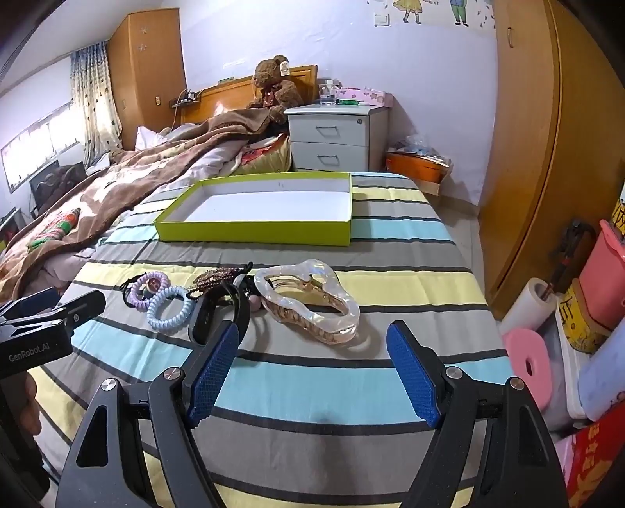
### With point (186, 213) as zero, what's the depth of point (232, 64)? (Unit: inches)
39.0

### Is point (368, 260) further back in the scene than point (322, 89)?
No.

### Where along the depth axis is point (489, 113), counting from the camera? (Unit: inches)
33.0

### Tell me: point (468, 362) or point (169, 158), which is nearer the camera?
point (468, 362)

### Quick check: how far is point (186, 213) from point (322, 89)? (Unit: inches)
47.7

